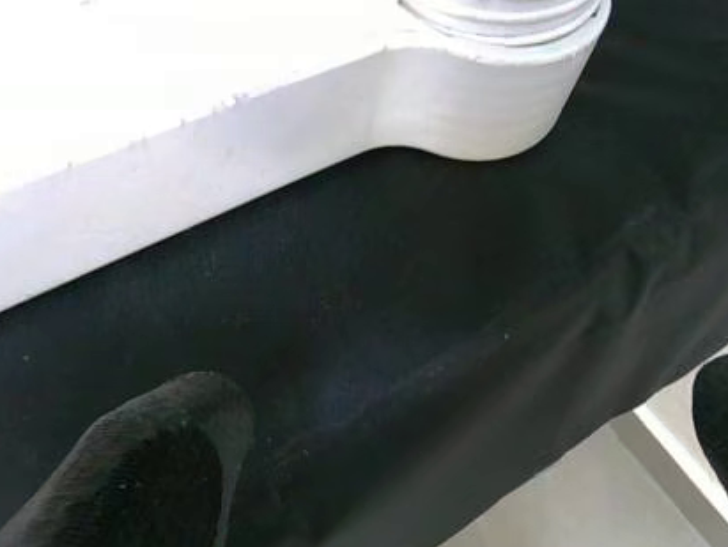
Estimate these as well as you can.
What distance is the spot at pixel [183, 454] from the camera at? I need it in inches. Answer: By my estimate, the spot at pixel [183, 454] is 3.1 in from the camera.
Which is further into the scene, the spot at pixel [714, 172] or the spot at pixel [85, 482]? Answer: Of the spot at pixel [714, 172] and the spot at pixel [85, 482], the one farther from the camera is the spot at pixel [714, 172].
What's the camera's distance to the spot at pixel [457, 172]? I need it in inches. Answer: The estimated depth of the spot at pixel [457, 172] from the camera is 8.0 in.
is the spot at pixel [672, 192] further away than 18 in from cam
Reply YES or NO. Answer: NO.
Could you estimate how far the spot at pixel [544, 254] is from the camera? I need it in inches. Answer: The depth of the spot at pixel [544, 254] is 7.8 in.
